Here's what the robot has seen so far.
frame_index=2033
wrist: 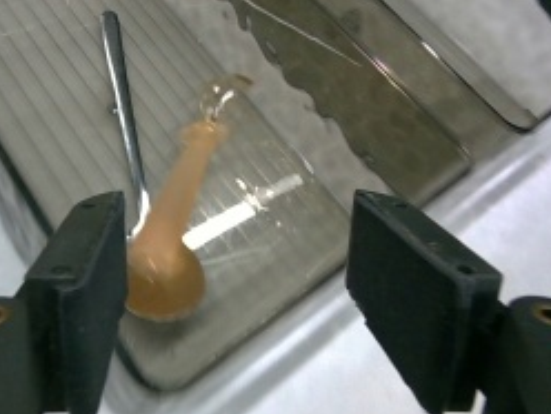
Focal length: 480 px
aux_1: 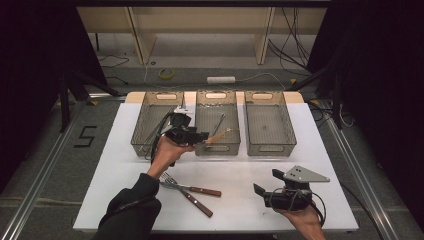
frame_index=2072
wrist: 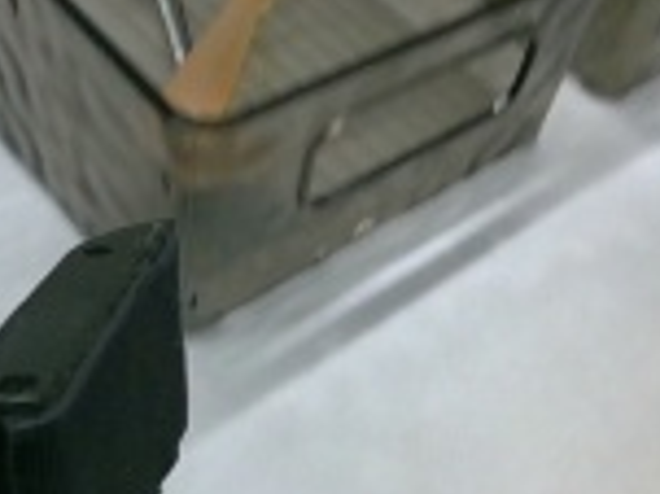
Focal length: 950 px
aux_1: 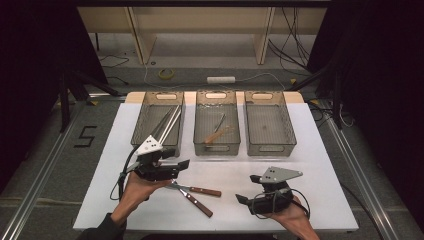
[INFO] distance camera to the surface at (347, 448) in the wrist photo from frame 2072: 23 cm
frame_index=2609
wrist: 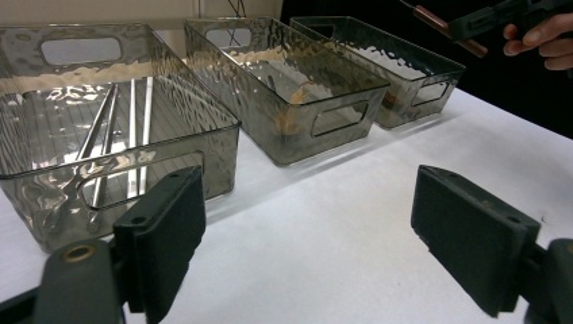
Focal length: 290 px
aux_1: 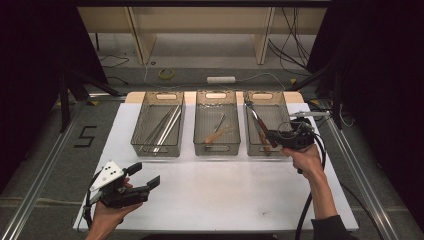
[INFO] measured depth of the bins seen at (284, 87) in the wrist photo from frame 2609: 47 cm
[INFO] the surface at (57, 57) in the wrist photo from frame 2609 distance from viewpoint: 35 cm
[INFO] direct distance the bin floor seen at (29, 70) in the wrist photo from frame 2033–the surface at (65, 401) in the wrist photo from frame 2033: 21 cm
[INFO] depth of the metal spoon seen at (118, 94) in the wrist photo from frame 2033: 24 cm
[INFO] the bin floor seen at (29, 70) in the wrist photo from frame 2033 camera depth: 23 cm
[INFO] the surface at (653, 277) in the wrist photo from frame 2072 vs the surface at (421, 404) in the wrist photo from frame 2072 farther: the surface at (653, 277) in the wrist photo from frame 2072
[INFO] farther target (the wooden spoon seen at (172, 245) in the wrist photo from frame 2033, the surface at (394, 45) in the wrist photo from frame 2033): the surface at (394, 45) in the wrist photo from frame 2033
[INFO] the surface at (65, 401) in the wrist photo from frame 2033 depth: 7 cm
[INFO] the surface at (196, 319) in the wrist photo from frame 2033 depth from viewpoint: 21 cm
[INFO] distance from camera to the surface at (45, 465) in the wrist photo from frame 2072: 7 cm
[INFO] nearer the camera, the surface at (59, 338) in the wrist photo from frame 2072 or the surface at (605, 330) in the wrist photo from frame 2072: the surface at (59, 338) in the wrist photo from frame 2072
